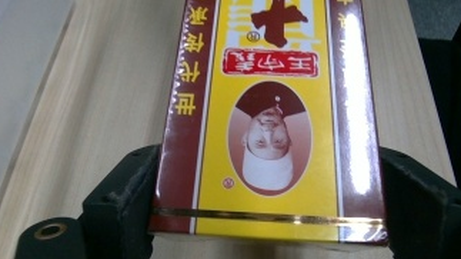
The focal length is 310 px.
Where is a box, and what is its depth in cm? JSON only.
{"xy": [269, 166], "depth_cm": 7.8}
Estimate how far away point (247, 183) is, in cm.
7.7
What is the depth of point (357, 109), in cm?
8.2
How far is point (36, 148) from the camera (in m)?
0.16
